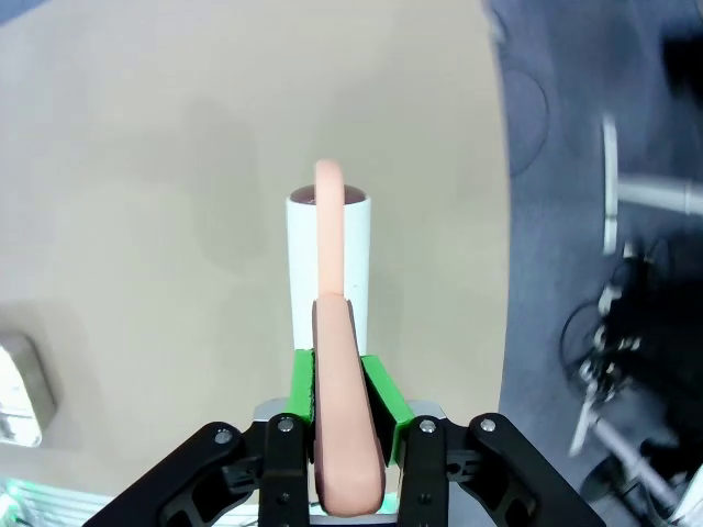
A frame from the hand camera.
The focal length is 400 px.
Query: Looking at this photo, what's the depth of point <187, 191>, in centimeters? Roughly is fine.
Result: 33
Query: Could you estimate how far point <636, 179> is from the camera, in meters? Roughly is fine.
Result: 1.09
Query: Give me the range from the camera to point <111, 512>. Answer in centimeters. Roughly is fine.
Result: 7
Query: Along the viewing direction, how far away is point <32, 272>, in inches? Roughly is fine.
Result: 13
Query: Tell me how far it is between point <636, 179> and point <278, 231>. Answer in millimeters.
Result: 1305
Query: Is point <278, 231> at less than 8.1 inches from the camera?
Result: No
